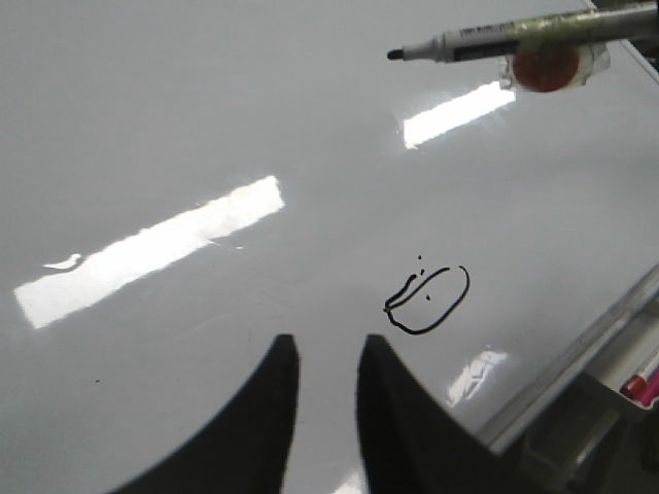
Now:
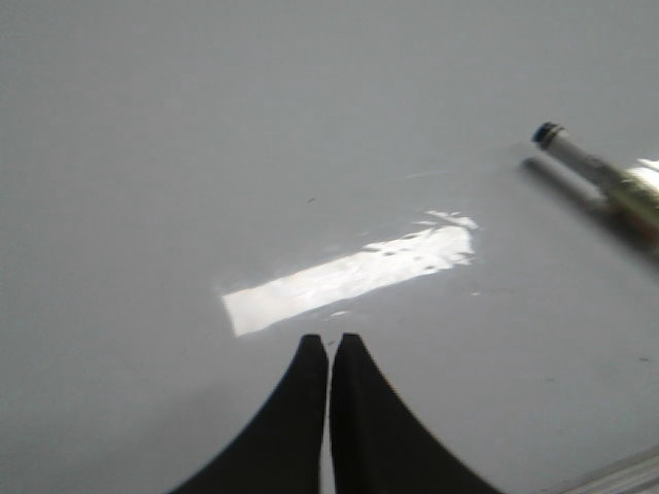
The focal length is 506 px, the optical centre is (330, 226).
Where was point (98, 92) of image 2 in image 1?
out of view
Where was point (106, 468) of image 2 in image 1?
out of view
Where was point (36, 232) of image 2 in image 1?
out of view
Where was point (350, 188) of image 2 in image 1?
[142, 356]
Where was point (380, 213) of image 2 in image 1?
[173, 376]
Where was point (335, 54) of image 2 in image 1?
[110, 198]
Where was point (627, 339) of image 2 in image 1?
hidden
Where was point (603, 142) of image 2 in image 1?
[354, 250]
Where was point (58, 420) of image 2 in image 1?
out of view
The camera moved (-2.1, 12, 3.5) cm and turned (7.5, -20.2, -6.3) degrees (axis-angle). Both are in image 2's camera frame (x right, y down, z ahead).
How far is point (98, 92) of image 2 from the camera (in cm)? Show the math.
In image 1: out of view, so can't triangulate
Depth by eye ~ 25.9 cm
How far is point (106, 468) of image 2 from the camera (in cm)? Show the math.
In image 1: out of view, so can't triangulate
Depth by eye ~ 17.6 cm
